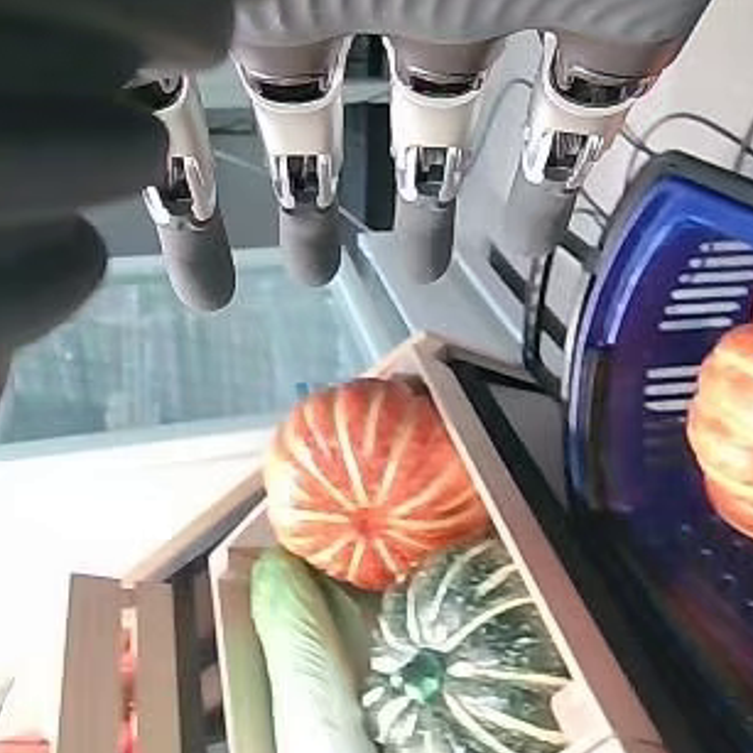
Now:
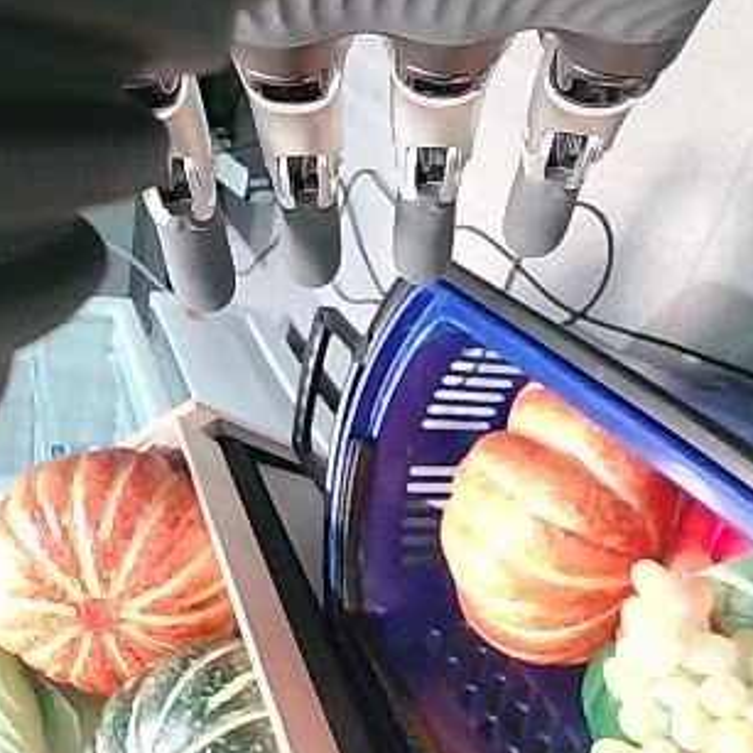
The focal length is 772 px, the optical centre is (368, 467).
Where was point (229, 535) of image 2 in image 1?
[473, 448]
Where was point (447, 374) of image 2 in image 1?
[684, 272]
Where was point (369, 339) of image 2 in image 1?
[600, 248]
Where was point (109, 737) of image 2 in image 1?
[391, 620]
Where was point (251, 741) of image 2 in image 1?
[520, 622]
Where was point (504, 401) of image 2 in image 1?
[747, 293]
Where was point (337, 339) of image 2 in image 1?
[563, 253]
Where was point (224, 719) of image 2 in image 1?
[493, 604]
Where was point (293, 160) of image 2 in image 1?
on the gripper
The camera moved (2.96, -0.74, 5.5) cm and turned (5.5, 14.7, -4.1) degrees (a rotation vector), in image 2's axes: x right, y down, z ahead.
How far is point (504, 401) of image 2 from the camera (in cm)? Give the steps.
In image 1: (747, 293)
Lens distortion: small
Without the rotation = (747, 293) rotated by (-5.5, -14.7, 4.1) degrees = (528, 399)
Shift in x = 528 − 504 = 24 px
Pixels from centre = 528 − 368 = 160 px
Depth = (focal length × move right − pixels from centre × move ahead) / shift = (772 × 2.96 − 160 × 5.5) / 24 = (2285.12 − 880) / 24 = 1405.12 / 24 = 58.5 cm
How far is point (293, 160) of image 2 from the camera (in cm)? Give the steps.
In image 1: it moves with the camera, so can't triangulate
Estimated depth ≈ 15.3 cm
